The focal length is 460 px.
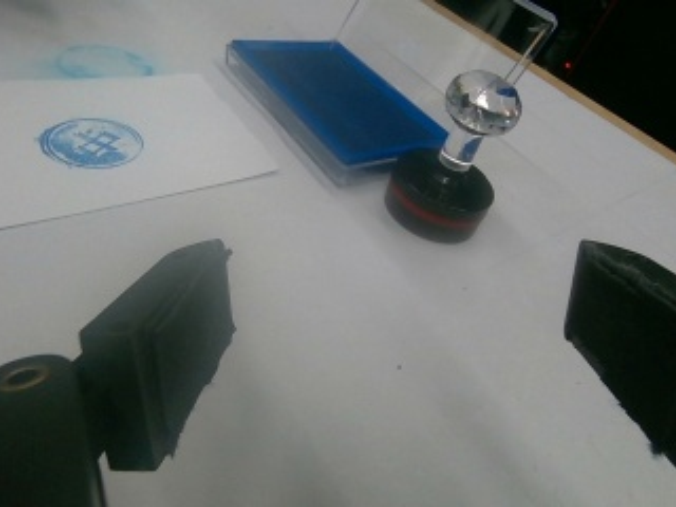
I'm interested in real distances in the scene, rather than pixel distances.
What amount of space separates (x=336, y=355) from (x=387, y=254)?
0.205 feet

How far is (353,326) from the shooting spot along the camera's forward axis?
17.6 centimetres

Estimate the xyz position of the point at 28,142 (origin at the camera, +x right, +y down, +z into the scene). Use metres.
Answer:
(-0.134, -0.048, 0.205)

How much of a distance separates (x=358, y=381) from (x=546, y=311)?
0.341 feet

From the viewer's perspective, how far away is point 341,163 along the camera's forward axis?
230mm

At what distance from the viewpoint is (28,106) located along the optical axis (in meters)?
0.22

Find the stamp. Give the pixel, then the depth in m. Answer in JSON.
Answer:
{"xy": [438, 193], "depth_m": 0.214}

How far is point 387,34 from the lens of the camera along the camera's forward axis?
32.0 centimetres

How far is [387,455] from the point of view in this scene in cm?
14.3

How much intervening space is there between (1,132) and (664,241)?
369 millimetres

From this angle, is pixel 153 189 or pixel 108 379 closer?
pixel 108 379

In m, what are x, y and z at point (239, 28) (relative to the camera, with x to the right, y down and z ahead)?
(-0.074, -0.171, 0.351)

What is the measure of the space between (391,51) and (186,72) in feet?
0.46

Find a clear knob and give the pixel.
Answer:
[482, 100]

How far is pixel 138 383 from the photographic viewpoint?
0.07 meters

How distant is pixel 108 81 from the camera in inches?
10.06

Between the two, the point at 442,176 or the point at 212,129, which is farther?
the point at 212,129

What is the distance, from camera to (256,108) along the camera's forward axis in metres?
0.27

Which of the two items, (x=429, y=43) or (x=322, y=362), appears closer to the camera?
(x=322, y=362)
